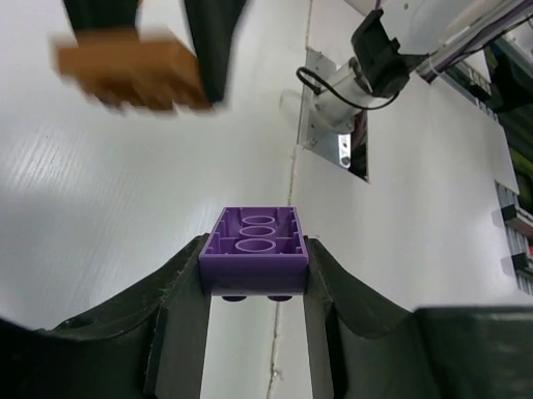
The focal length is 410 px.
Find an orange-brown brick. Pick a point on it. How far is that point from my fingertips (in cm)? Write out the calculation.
Where the fingertips would meet: pixel (257, 247), depth ≈ 14.9 cm
Orange-brown brick: pixel (132, 70), depth ≈ 10.2 cm
Ahead = object depth - fingertip depth = 10.2 - 14.9 = -4.7 cm
Right of the fingertips ≈ -3.0 cm
Down from the fingertips ≈ -5.0 cm
Total distance = √(ahead² + right² + down²) = √((-4.7)² + (-3.0)² + (-5.0)²) = 7.5 cm
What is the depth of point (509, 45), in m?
1.331
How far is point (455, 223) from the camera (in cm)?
69.5
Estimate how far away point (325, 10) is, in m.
0.727
